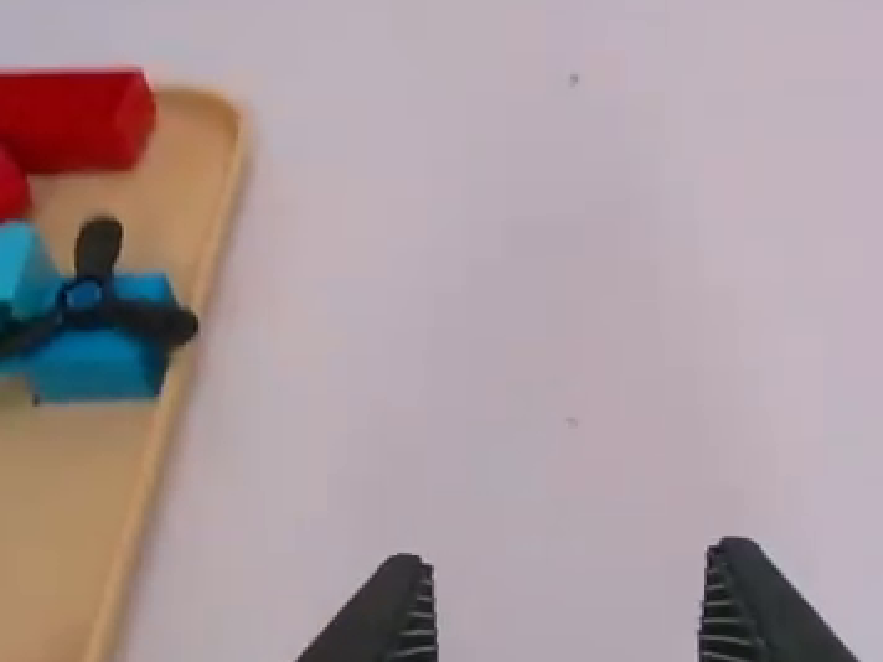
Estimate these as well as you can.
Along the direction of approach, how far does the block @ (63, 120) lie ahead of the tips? 239 millimeters
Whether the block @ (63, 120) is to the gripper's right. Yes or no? No
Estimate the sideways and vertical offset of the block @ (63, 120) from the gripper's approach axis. 169 millimeters left, 31 millimeters down
